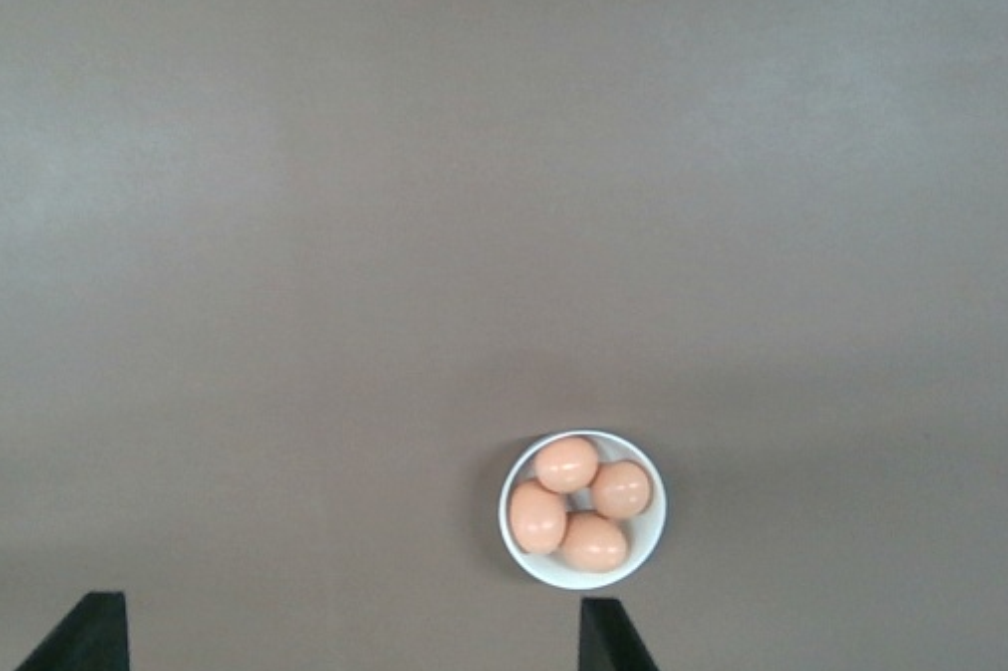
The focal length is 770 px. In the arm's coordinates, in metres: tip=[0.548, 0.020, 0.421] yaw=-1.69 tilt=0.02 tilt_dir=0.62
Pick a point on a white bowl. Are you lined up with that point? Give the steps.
White bowl: at (642, 530)
Spot straight below the gripper: (399, 356)
Gap right in the picture ≈ 0.174 m
Gap up in the picture ≈ -0.125 m
Picture right, in the arm's axes = (cos(yaw), sin(yaw)) = (cos(-1.69), sin(-1.69)) = (-0.119, -0.993)
Picture up, in the arm's axes = (-sin(yaw), cos(yaw)) = (0.993, -0.119)
Move = gap right * picture right + gap up * picture up = 0.174 * (-0.119, -0.993) + (-0.125) * (0.993, -0.119) = (-0.145, -0.158) m
New position = tip + move = (0.548, 0.020) + (-0.145, -0.158) = (0.403, -0.138) m
Distance to move = sqrt((-0.145)^2 + (-0.158)^2) = 0.214 m
Lined up (within 0.02 m)? 0.214 >= 0.02, so no
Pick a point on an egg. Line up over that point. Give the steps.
Egg: at (536, 510)
Spot straight below the gripper: (399, 356)
Gap right in the picture ≈ 0.096 m
Gap up in the picture ≈ -0.107 m
Picture right, in the arm's axes = (cos(yaw), sin(yaw)) = (cos(-1.69), sin(-1.69)) = (-0.119, -0.993)
Picture up, in the arm's axes = (-sin(yaw), cos(yaw)) = (0.993, -0.119)
Move = gap right * picture right + gap up * picture up = 0.096 * (-0.119, -0.993) + (-0.107) * (0.993, -0.119) = (-0.118, -0.083) m
New position = tip + move = (0.548, 0.020) + (-0.118, -0.083) = (0.430, -0.063) m
Distance to move = sqrt((-0.118)^2 + (-0.083)^2) = 0.144 m
Already lined up (within 0.02 m)? 0.144 >= 0.02, so no
